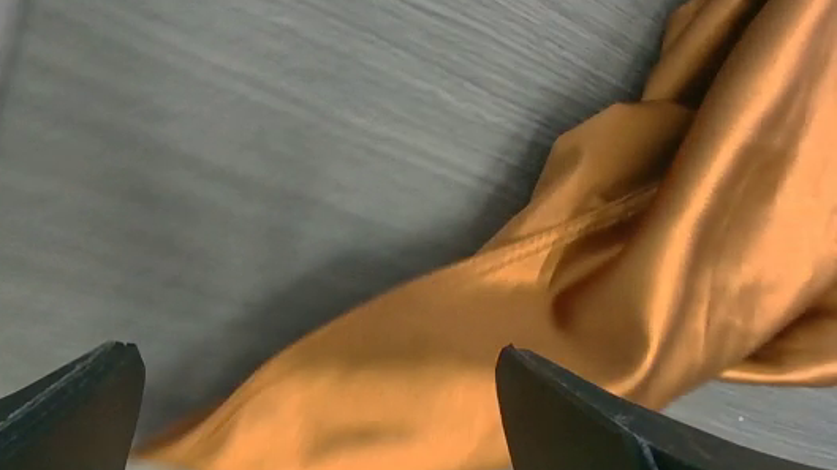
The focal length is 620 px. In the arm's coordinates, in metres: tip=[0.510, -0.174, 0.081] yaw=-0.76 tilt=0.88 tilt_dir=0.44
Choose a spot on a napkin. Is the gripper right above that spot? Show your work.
Napkin: pixel (647, 266)
Going straight down, the gripper lands at: (247, 328)
Error right in the picture ≈ 0.125 m
Error up in the picture ≈ 0.021 m
Picture right, in the arm's axes = (cos(yaw), sin(yaw)) = (cos(-0.76), sin(-0.76)) = (0.725, -0.689)
Picture up, in the arm's axes = (-sin(yaw), cos(yaw)) = (0.689, 0.725)
Move = error right * picture right + error up * picture up = 0.125 * (0.725, -0.689) + 0.021 * (0.689, 0.725) = (0.105, -0.071) m
New position = tip + move = (0.510, -0.174) + (0.105, -0.071) = (0.615, -0.245) m
Length of the move = sqrt(0.105^2 + (-0.071)^2) = 0.127 m
Lined up (within 0.02 m)? 0.127 >= 0.02, so no
